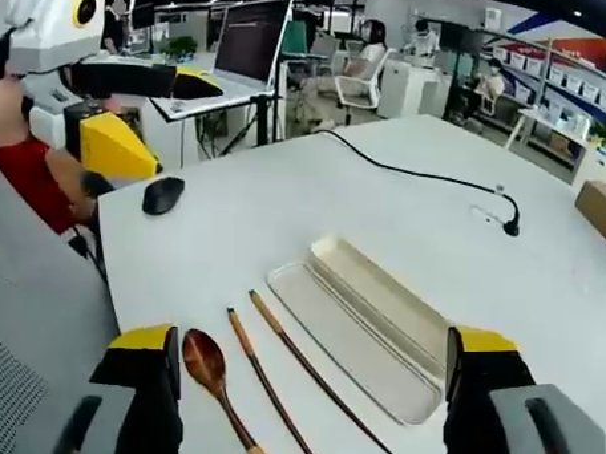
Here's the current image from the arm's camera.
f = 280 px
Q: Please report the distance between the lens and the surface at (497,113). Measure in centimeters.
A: 364.3 cm.
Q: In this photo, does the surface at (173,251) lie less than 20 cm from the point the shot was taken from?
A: No.
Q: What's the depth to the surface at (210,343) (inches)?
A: 9.9 in.
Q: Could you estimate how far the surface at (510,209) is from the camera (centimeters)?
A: 50.3 cm.
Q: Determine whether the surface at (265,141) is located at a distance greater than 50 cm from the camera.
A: Yes.
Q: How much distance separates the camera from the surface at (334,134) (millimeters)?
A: 718 mm.
